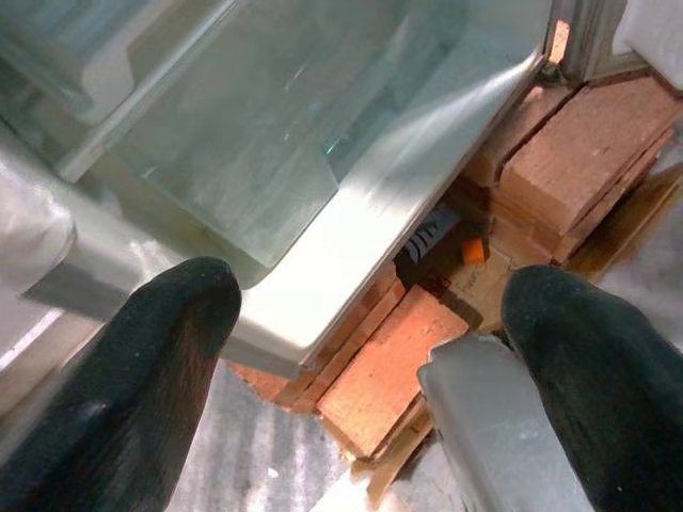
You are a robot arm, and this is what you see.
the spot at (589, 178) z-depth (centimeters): 45.1
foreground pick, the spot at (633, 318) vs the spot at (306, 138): spot at (633, 318)
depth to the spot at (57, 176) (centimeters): 23.6
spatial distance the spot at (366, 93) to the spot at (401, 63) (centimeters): 5.3
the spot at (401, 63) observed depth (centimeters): 42.9
